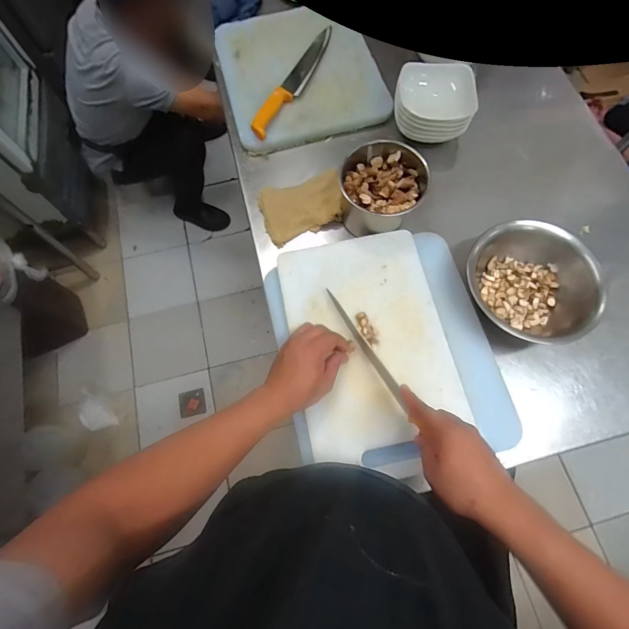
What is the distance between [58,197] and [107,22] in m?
0.720

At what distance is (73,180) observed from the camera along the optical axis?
4.900 ft

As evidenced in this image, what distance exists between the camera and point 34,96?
1.333 meters

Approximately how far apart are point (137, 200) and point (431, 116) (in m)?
1.490

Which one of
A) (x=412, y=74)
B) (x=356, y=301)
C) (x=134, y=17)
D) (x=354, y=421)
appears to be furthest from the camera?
(x=134, y=17)

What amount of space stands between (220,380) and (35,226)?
0.868m

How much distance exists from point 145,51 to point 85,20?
206 millimetres

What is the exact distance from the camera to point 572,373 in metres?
0.612

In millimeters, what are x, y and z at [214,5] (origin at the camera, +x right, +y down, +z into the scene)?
(-234, -724, 850)

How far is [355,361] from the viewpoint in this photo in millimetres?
579

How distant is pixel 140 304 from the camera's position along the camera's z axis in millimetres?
1604

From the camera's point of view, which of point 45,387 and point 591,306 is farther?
point 45,387

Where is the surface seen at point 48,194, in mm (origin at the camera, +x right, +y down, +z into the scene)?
(-1022, -459, 1393)

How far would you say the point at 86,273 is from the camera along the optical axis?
1.614 meters

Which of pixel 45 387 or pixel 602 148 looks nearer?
pixel 602 148

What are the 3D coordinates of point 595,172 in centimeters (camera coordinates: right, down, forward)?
(59.0, -29.9, 76.2)

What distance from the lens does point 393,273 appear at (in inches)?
24.97

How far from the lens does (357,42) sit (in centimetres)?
84.6

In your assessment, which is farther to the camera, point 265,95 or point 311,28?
point 311,28

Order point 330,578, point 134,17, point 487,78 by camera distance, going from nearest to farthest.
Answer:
point 330,578
point 487,78
point 134,17

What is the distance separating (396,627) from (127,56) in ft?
4.423

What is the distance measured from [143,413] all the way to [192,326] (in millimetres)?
428

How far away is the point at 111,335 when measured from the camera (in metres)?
1.539
